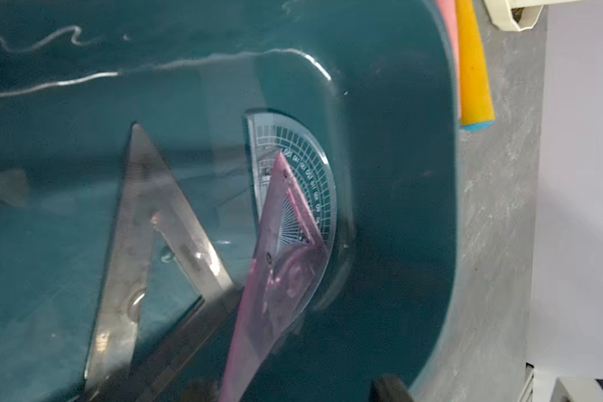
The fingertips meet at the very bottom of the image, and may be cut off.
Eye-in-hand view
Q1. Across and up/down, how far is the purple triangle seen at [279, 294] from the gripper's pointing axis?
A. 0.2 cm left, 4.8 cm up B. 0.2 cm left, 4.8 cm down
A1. B. 0.2 cm left, 4.8 cm down

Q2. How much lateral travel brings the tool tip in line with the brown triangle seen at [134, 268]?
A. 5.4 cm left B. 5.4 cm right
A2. A. 5.4 cm left

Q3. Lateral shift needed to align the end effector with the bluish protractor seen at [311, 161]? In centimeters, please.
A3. 1.4 cm right

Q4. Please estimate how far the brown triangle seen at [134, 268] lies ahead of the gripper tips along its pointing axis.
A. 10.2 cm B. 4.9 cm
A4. B. 4.9 cm

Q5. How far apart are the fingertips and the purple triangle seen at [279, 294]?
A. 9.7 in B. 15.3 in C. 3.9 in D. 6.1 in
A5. C. 3.9 in

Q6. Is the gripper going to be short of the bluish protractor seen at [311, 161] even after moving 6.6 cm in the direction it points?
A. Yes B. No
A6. A. Yes

